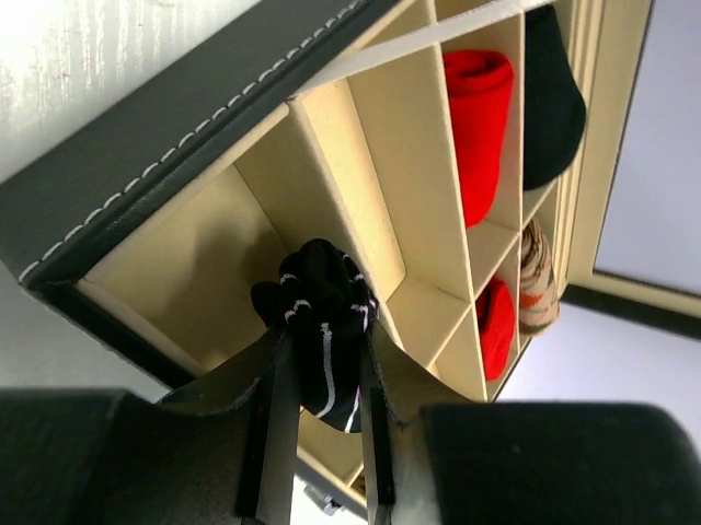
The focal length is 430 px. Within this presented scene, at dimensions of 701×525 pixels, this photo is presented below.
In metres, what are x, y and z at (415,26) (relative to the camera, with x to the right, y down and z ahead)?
(0.021, -0.073, 0.131)

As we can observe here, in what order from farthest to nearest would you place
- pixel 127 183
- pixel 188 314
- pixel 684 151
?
pixel 684 151 → pixel 188 314 → pixel 127 183

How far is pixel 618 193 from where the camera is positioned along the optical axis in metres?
0.315

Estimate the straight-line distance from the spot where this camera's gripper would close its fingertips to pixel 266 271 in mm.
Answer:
38

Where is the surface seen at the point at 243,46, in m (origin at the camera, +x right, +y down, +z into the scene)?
(-0.027, -0.057, 0.111)

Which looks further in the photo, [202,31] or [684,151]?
[684,151]

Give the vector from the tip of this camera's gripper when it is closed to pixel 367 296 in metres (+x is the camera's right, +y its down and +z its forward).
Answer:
(0.012, -0.008, -0.015)

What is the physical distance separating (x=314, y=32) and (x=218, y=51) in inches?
1.18

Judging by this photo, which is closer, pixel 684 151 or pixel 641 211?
pixel 684 151

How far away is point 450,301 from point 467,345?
0.054 m

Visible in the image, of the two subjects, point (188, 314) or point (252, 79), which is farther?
point (188, 314)

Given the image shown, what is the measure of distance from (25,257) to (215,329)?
0.090 m

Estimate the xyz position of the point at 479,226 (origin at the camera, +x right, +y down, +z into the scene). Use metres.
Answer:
(0.081, -0.024, 0.265)

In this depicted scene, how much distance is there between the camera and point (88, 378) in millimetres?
134

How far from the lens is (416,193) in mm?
194

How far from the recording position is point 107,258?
7.9cm

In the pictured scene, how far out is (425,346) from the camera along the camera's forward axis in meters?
0.228

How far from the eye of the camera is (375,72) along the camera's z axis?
0.156 meters

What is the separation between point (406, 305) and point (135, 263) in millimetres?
155

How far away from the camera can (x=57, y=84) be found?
103 millimetres

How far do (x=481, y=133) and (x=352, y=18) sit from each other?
0.091 meters

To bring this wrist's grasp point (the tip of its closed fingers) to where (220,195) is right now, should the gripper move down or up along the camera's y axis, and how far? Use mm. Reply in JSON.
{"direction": "up", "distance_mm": 41}

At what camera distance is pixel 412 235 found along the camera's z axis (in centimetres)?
22.4

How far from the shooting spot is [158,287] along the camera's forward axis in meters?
0.138

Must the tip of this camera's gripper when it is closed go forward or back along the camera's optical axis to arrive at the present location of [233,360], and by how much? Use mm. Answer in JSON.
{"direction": "back", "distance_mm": 54}

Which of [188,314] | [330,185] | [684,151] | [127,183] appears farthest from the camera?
[684,151]

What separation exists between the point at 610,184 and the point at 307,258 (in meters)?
0.273
